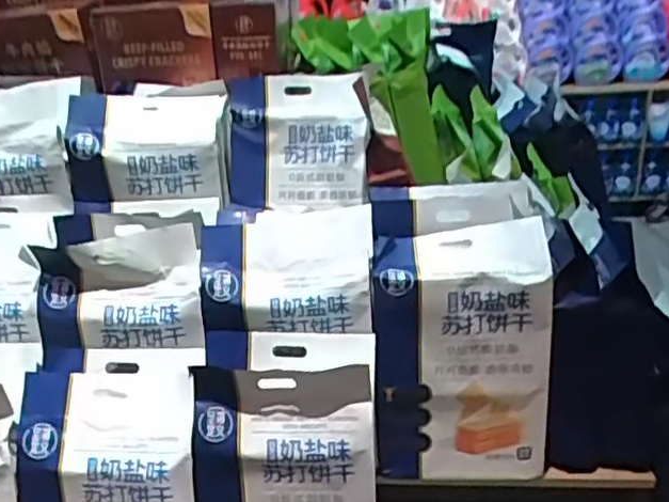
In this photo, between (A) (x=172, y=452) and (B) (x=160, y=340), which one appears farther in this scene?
(B) (x=160, y=340)

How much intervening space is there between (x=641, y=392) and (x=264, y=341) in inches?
19.42

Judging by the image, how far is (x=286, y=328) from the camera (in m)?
0.88

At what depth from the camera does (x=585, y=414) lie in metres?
0.93

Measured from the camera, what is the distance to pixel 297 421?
32.40 inches

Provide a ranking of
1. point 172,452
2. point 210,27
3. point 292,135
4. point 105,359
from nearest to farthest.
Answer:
point 172,452 < point 105,359 < point 292,135 < point 210,27

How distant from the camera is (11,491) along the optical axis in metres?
0.82

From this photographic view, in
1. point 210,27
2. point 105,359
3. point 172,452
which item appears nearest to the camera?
point 172,452

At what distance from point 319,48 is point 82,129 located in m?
0.79

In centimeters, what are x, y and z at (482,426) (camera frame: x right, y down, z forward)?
(19.3, 22.9, 92.4)

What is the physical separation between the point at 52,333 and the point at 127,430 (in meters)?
0.17

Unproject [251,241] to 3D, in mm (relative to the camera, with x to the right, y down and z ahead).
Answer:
(-108, -12, 897)

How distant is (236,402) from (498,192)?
1.487ft

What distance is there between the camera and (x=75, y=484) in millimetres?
802

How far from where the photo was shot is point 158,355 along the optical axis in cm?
87.5

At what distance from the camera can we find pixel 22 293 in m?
0.90

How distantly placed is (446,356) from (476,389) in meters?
0.06

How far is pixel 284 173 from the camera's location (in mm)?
1123

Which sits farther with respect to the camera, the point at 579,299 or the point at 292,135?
the point at 292,135

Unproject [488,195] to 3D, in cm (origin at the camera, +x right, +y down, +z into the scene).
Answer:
(20.9, -7.5, 96.6)

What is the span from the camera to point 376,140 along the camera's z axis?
104.4 centimetres

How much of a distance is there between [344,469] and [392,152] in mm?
474
